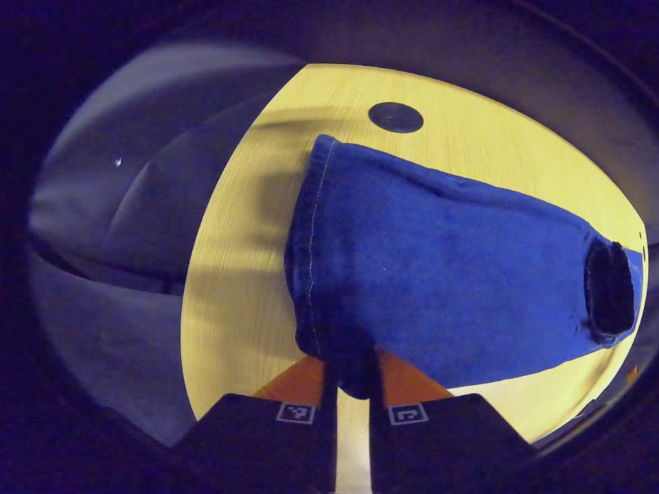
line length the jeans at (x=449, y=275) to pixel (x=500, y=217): 7 centimetres
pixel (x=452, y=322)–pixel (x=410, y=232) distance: 7 centimetres
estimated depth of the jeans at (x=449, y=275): 13 centimetres
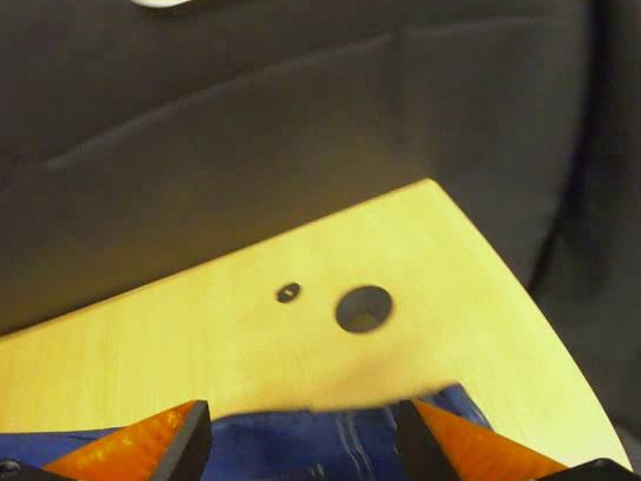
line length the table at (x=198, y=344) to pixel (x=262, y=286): 9 centimetres
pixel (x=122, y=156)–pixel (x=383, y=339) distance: 26 centimetres
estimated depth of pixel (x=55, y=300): 33 centimetres
